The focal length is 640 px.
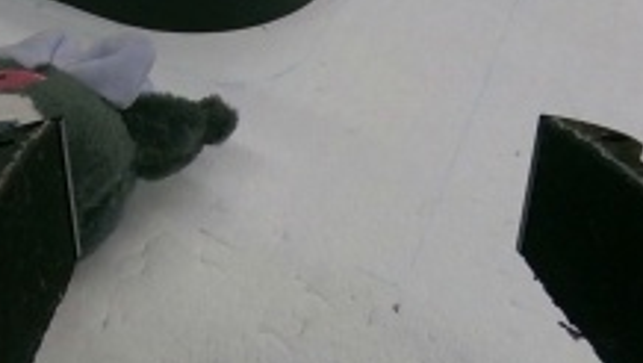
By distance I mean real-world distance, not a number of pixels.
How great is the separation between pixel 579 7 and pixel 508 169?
12.8cm

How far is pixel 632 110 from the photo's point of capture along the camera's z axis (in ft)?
0.920

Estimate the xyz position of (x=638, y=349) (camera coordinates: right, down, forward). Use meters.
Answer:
(0.042, 0.022, 0.090)

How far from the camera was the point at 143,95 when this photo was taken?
0.185m

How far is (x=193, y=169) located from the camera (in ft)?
0.718

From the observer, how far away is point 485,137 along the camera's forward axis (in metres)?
0.255

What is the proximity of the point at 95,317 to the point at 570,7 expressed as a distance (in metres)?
0.267

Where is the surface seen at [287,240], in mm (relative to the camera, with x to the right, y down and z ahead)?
(-12, 19, 207)

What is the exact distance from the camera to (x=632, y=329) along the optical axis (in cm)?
9.1

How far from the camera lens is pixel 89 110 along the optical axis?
16.4 centimetres

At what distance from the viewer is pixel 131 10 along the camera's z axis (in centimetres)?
25.9

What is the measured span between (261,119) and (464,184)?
7.7 centimetres

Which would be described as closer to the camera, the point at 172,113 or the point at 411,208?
the point at 172,113

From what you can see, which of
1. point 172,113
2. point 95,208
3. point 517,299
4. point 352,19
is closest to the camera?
point 95,208

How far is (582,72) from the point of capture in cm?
29.3

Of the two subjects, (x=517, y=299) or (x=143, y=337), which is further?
(x=517, y=299)

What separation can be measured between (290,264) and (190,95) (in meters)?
0.083

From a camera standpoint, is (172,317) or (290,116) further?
(290,116)

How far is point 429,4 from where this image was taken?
30.9 centimetres

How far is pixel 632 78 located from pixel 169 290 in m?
0.223

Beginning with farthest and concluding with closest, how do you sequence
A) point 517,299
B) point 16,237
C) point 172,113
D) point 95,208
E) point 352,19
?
point 352,19 > point 517,299 > point 172,113 > point 95,208 > point 16,237

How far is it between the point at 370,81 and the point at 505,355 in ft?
0.399

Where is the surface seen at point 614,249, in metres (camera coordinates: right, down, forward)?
(0.040, 0.010, 0.094)
